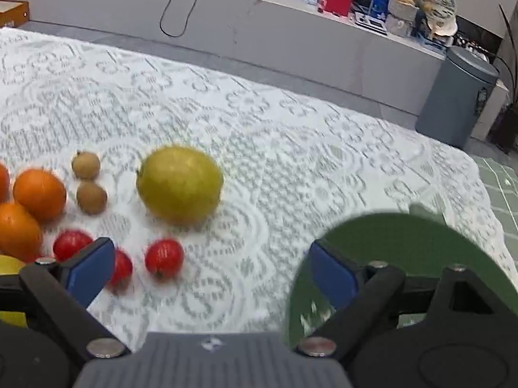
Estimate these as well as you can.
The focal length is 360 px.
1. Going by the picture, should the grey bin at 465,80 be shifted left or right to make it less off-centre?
left
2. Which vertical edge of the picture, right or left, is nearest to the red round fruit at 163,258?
left
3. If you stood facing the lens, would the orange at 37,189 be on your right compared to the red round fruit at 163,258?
yes
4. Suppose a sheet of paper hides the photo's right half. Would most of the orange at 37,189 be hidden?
no
